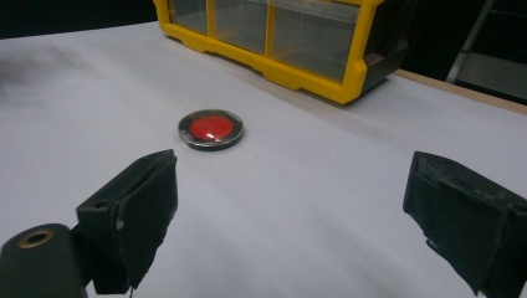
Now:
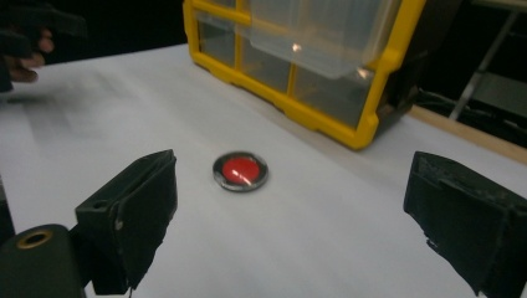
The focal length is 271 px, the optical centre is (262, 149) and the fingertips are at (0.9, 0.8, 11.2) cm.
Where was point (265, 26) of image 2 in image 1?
out of view
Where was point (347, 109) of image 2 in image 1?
[332, 67]
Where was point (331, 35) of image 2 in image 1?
out of view
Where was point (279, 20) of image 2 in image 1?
out of view
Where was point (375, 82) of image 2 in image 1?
[361, 18]
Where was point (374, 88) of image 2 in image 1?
[360, 27]
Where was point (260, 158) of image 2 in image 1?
[234, 115]
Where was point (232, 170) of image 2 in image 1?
[201, 128]
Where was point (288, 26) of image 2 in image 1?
out of view
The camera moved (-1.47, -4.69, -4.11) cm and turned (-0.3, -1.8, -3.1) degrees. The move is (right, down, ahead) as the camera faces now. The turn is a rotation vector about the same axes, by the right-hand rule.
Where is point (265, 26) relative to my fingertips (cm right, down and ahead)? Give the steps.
Same point in image 1: out of view, so can't triangulate
Depth ≈ 27.4 cm
Right of the camera = (x - centre x) * depth / focal length = (265 - 262) * 27.4 / 271 = 0.3 cm
Down from the camera = (y - centre y) * depth / focal length = (26 - 149) * 27.4 / 271 = -12.4 cm
From the fingertips = (right, down, depth) - fingertips = (0.3, -12.4, 27.4) - (0.9, 0.8, 11.2) = (-0.6, -13.2, 16.2) cm
Is that point where the fingertips would close? no
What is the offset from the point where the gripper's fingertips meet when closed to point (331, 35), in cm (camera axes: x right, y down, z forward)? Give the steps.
Same point in image 1: out of view, so can't triangulate
Depth ≈ 23.3 cm
Right of the camera = (x - centre x) * depth / focal length = (331 - 262) * 23.3 / 271 = 5.9 cm
Down from the camera = (y - centre y) * depth / focal length = (35 - 149) * 23.3 / 271 = -9.8 cm
From the fingertips = (right, down, depth) - fingertips = (5.9, -9.8, 23.3) - (0.9, 0.8, 11.2) = (5.0, -10.6, 12.1) cm
Is that point where the fingertips would close? no
